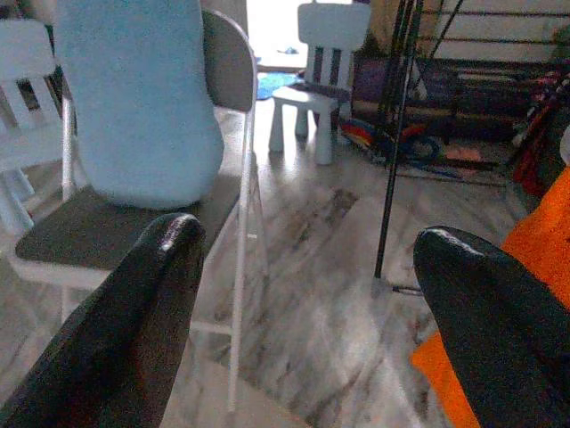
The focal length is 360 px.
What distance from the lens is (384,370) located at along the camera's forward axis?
2.777 feet

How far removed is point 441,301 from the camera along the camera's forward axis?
8.9 centimetres

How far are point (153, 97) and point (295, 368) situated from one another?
66.6 cm

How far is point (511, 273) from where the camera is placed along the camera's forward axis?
0.233 feet

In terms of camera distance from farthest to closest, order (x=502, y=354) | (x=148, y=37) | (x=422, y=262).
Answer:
(x=148, y=37), (x=422, y=262), (x=502, y=354)

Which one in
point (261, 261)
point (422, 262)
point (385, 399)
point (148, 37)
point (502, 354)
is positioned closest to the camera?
point (502, 354)

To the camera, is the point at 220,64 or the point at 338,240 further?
the point at 338,240

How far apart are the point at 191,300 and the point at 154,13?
683 mm

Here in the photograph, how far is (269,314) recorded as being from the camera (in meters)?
0.969

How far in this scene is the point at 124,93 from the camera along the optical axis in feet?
2.140

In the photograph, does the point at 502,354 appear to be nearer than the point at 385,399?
Yes

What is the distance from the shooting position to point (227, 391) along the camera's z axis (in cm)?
81.2

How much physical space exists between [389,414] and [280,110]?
1.204 m

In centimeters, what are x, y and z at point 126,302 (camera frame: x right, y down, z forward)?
(-2.8, 1.5, 6.2)

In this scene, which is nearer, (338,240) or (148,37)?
(148,37)

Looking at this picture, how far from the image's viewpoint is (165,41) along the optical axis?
63.1 cm

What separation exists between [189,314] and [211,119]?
0.622 metres

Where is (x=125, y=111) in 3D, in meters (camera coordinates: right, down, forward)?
(-0.296, -0.187, 0.658)

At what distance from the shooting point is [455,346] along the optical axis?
0.084 m

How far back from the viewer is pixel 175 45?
633 mm

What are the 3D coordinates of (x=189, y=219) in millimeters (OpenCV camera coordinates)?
(-26, 2, 95)

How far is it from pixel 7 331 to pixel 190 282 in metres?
1.129

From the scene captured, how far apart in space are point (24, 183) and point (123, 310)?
1.617 meters
